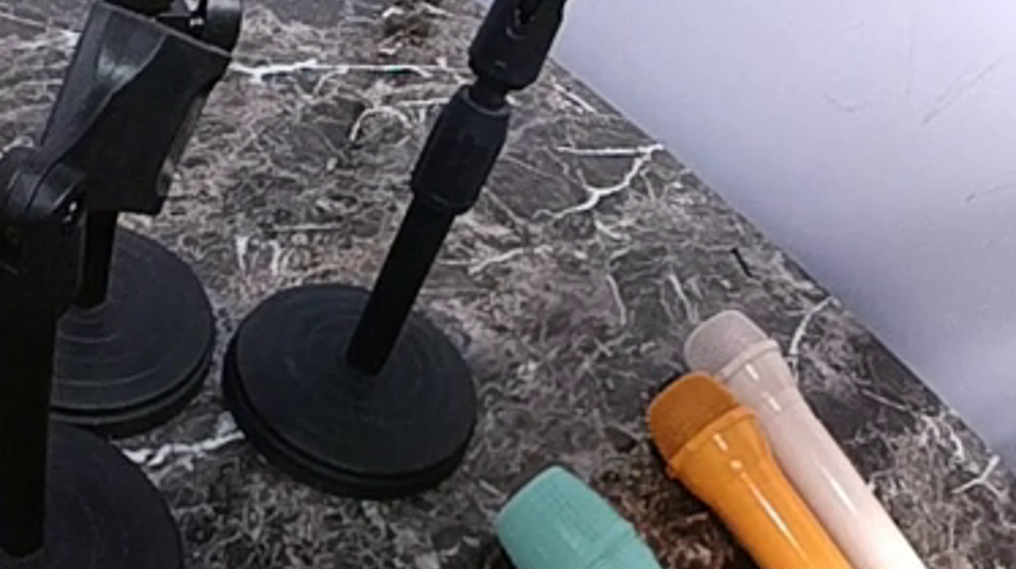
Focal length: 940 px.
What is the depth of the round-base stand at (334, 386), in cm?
38.6
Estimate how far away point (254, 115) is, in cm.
49.9
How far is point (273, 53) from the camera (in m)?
0.551
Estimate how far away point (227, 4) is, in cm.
27.0
